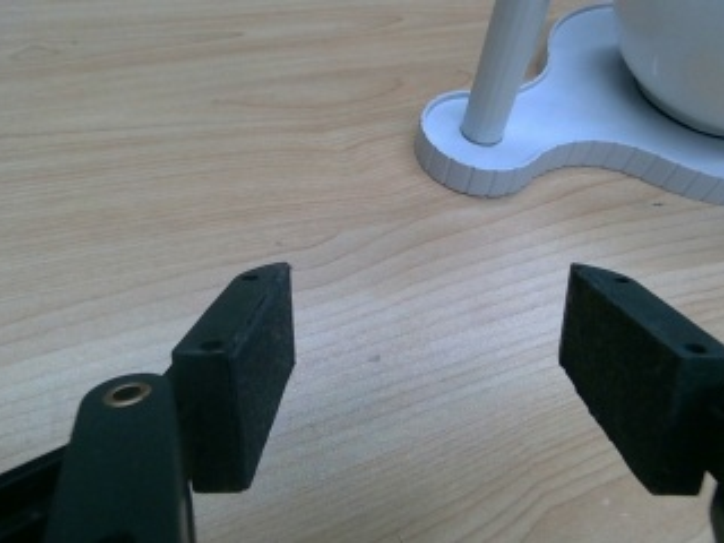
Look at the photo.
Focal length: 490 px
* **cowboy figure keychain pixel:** Not in this picture.
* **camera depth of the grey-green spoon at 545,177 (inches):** Not in this picture.
